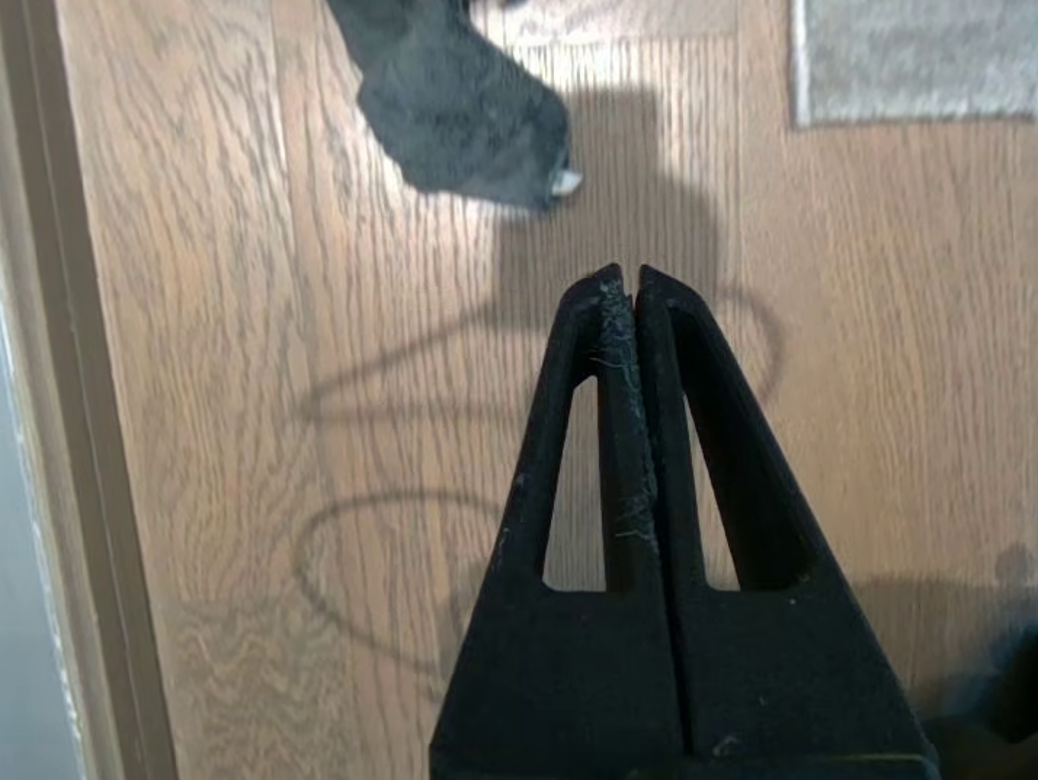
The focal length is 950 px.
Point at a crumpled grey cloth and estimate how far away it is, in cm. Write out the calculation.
Pixel: (445, 98)
Edges: (365, 118), (479, 35)
Size in pixels = √((479 - 365)² + (118 - 35)²) = 141 px
True size ≈ 6.9 cm
Depth = focal length × true size / size in pixels = 950 × 6.9 / 141 = 46.5 cm
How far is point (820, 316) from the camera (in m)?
0.552
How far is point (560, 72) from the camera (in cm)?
52.0
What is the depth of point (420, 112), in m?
0.455
